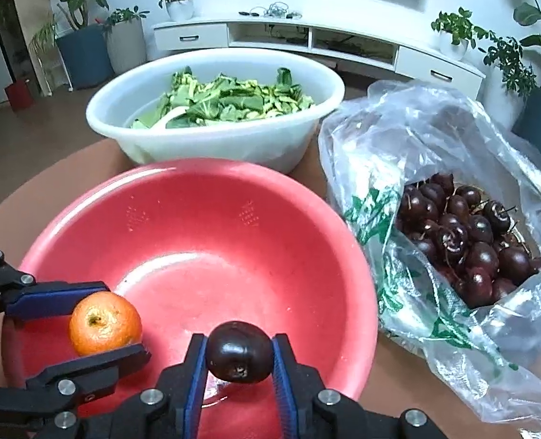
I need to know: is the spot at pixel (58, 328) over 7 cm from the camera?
yep
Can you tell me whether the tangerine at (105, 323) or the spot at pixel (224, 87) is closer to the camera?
The tangerine at (105, 323), it seems.
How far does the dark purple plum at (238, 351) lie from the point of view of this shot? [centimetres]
The depth is 10.0 cm.
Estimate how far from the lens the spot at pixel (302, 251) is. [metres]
Around 0.166 m.
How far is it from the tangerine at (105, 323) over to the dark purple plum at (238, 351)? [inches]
About 2.6 in, straight-line.
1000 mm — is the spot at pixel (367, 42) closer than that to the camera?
nope
